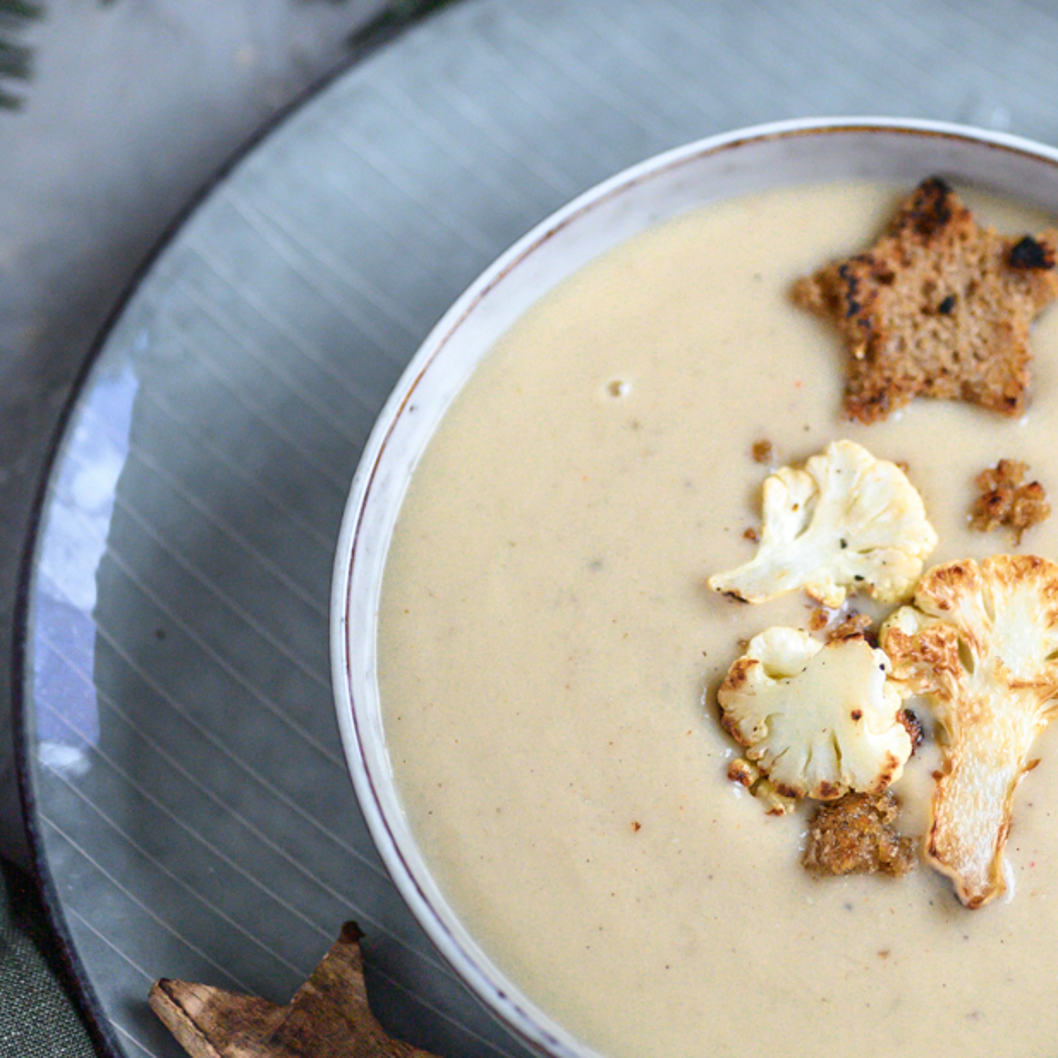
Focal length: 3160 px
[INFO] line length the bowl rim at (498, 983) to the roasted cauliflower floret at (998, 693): 8.5 centimetres.
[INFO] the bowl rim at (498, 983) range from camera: 46.2 centimetres.
